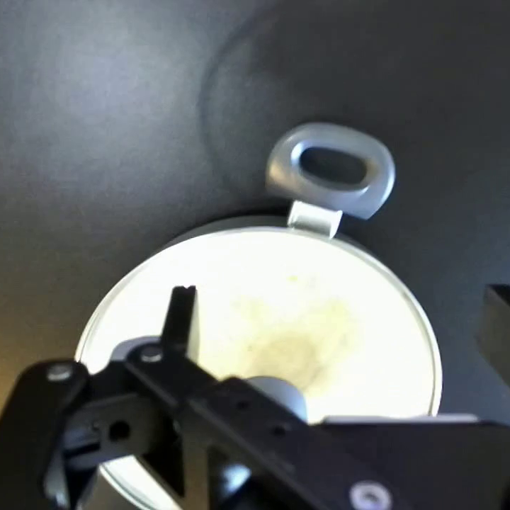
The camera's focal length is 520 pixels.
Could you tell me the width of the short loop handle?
Around 5.3 cm.
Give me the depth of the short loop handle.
Around 33.6 cm.
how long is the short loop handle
Around 8.0 cm.
